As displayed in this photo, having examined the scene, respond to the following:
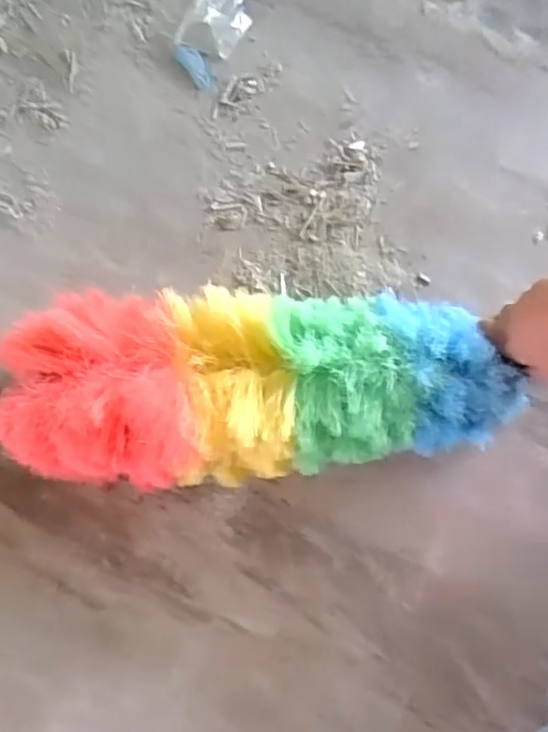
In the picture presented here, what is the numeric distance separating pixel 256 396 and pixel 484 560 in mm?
245

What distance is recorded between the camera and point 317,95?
0.71 metres

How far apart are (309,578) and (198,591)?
0.309 feet

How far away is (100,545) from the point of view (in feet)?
1.83

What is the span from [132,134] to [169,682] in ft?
1.76

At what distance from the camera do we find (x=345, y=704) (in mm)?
524

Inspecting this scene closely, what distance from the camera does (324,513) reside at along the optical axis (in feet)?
1.85

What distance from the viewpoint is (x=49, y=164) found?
669mm

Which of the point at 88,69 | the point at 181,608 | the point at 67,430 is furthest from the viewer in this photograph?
the point at 88,69

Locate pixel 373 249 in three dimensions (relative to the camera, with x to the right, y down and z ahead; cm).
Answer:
(10.0, -11.7, 64.7)

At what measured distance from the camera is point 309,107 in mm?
706

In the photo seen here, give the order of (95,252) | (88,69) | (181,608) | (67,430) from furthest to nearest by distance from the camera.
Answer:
(88,69) > (95,252) > (181,608) > (67,430)

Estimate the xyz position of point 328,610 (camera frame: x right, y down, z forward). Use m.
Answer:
(0.046, 0.204, 0.540)

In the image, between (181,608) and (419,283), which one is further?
(419,283)

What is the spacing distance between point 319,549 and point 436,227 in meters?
0.34

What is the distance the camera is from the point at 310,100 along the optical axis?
0.71 m

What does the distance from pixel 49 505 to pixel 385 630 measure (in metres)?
0.31

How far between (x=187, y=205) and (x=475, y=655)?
1.630ft

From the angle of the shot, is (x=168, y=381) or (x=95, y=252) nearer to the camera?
(x=168, y=381)

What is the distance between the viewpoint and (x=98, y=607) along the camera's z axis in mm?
540

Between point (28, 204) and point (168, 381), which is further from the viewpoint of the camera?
point (28, 204)

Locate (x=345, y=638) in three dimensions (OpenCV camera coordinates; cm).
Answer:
(5.9, 22.6, 53.5)

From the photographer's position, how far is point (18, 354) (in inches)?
20.30
